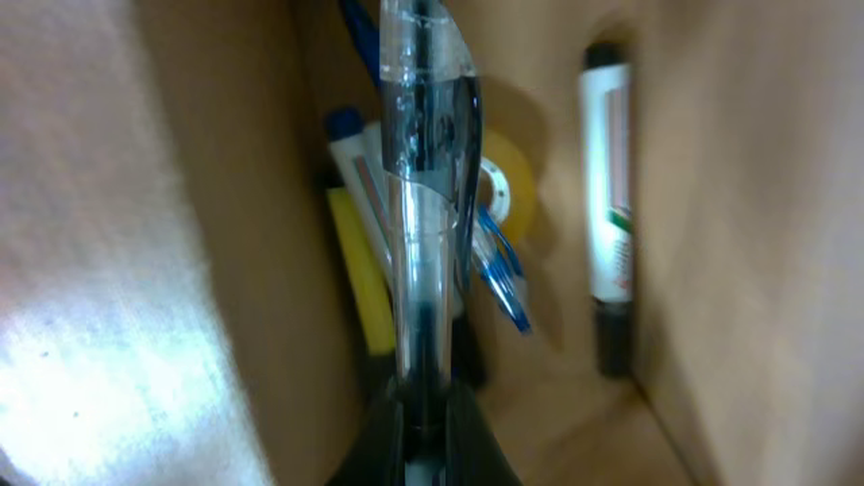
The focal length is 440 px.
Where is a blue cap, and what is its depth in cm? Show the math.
Pixel: (343, 120)
Edges: (325, 128), (361, 118)
Apparent size = sqrt((361 - 325)^2 + (128 - 118)^2) = 37 px
True size ≈ 1.3 cm
Depth = focal length * true size / apparent size = 440 * 1.3 / 37 = 15.5 cm
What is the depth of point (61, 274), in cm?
22.7
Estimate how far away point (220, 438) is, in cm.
25.2
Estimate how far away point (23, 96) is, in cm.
19.8
